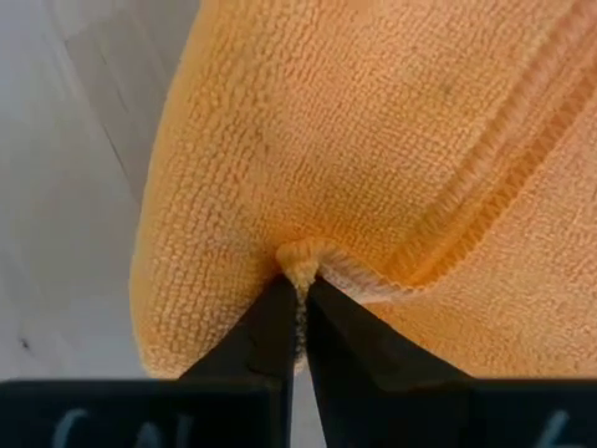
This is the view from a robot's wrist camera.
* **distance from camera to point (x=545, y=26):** 10.5 centimetres
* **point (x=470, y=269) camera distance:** 11.7 centimetres
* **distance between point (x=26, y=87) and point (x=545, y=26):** 15.1 centimetres
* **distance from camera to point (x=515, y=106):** 10.9 centimetres
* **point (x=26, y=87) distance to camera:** 12.2 centimetres
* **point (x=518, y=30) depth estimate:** 10.6 centimetres
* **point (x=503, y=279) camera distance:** 11.8 centimetres
